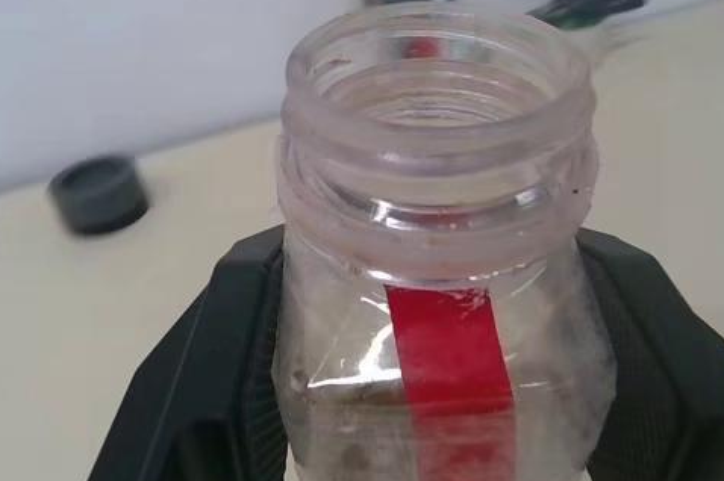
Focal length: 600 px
[request] gripper aperture needed for the dark round cap?
[reply] ~6.0 centimeters
[request] The dark round cap is how far from the camera?
[reply] ~42.7 centimeters
[request] How far do you reckon the dark round cap at pixel (x=99, y=194) is from the bottle at pixel (x=446, y=368)?
[reply] ~41.8 centimeters
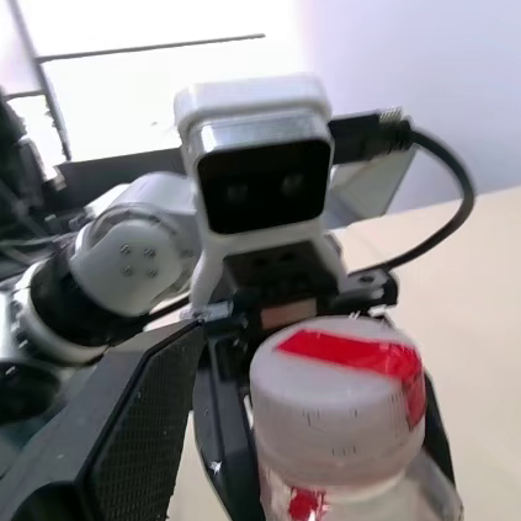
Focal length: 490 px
[request] gripper aperture needed for the white cap?
[reply] ~3.5 centimeters
[request] The white cap is how far from the camera?
[reply] ~9.5 centimeters
[request] How far do you reckon the bottle at pixel (x=333, y=463) is from the white cap at pixel (x=335, y=381)?
[reply] ~1.6 centimeters
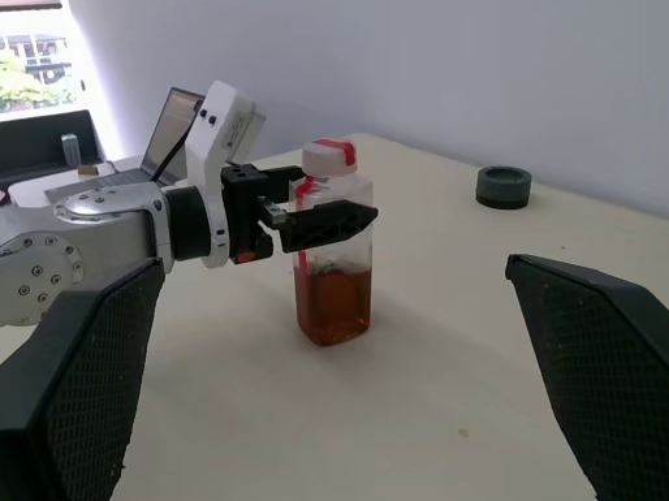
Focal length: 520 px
[request] The white cap is how far from the camera?
[reply] ~32.8 centimeters
[request] How far do you reckon the white cap at pixel (x=327, y=156) is from the bottle at pixel (x=333, y=273)?
[reply] ~9.0 centimeters
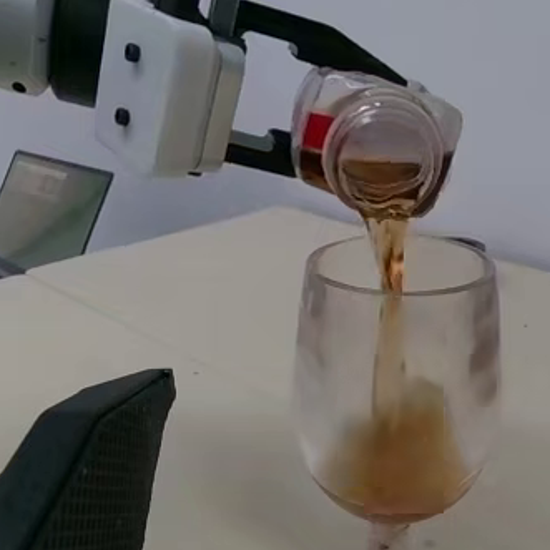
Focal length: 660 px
[request] The bottle at pixel (x=376, y=140) is how far from the camera?
[reply] ~19.6 centimeters
[request] How far do you reckon the bottle at pixel (x=376, y=140) is from the stem at pixel (x=387, y=544)?
[reply] ~14.2 centimeters
